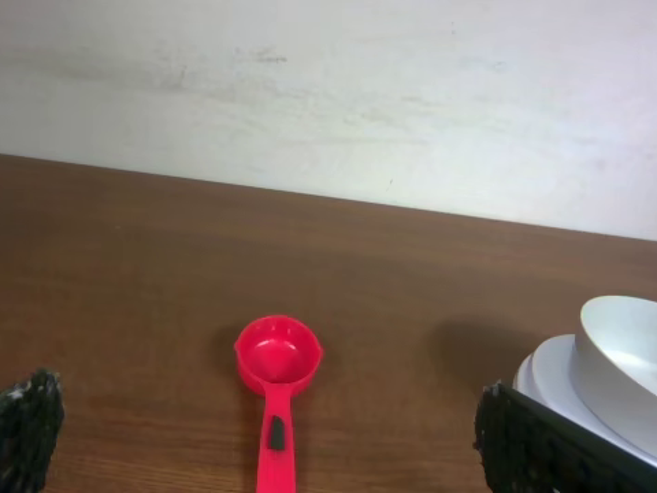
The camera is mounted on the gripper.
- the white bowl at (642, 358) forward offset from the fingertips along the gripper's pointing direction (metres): 0.181
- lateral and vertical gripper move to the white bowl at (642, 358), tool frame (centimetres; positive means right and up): (+26.6, -14.1)
